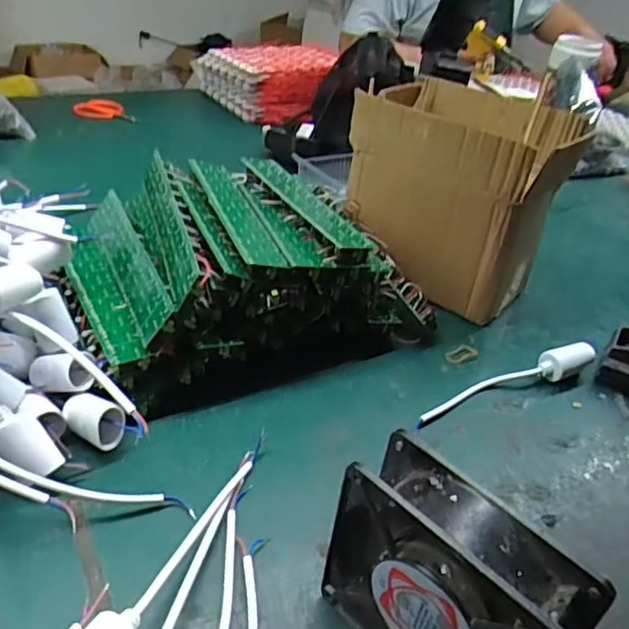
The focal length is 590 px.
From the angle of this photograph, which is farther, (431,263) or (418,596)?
(431,263)

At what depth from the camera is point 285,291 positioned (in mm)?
468

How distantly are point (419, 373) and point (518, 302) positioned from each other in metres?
0.180

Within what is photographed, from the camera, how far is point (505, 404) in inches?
20.21

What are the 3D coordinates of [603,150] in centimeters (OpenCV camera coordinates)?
(48.5, -27.5, 99.0)

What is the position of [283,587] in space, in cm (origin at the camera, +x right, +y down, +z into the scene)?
(-1.9, 16.3, 35.4)

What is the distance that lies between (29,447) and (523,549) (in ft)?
0.974

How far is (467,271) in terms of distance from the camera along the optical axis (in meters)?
0.577

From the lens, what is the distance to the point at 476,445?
0.466m

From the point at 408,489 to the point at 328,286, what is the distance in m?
0.248

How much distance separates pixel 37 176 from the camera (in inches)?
35.53

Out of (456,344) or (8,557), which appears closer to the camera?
(8,557)

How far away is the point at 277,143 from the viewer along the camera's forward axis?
35.81 inches

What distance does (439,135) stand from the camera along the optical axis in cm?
53.3

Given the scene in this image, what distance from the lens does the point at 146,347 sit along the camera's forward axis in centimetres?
43.1

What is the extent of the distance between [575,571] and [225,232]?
35.0 centimetres

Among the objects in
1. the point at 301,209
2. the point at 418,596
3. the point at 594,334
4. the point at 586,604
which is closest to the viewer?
the point at 586,604

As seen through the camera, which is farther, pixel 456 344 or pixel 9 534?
pixel 456 344

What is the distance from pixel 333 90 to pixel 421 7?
2.693ft

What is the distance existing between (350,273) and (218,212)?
12.6 cm

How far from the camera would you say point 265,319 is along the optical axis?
0.505 metres

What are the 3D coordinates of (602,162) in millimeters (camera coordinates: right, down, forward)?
(492, -260, 1008)

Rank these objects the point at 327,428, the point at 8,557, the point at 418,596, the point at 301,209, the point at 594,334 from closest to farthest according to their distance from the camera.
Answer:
the point at 418,596 < the point at 8,557 < the point at 327,428 < the point at 301,209 < the point at 594,334
